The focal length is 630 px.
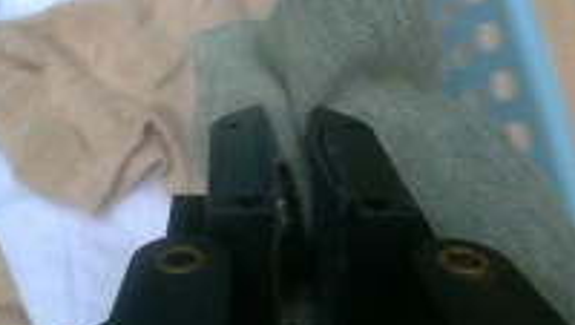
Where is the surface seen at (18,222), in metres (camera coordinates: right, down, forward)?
(-0.089, 0.020, 0.201)

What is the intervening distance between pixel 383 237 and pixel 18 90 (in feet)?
0.559

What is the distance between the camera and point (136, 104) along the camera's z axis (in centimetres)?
20.8

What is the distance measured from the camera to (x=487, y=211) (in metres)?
0.085

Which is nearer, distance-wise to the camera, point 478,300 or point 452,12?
point 478,300

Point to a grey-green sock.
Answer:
(418, 148)

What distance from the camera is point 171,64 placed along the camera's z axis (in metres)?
0.215

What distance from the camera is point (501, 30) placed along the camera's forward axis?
18.2cm

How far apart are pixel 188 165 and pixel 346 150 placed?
0.128 meters

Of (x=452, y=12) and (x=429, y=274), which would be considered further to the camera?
(x=452, y=12)

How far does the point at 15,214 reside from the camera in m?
0.201

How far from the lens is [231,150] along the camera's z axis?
0.084 metres

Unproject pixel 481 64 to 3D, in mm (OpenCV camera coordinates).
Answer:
(58, -30, 193)

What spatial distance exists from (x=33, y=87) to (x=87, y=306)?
0.076 meters

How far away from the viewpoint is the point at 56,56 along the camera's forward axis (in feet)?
0.677

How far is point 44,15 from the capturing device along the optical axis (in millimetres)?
210
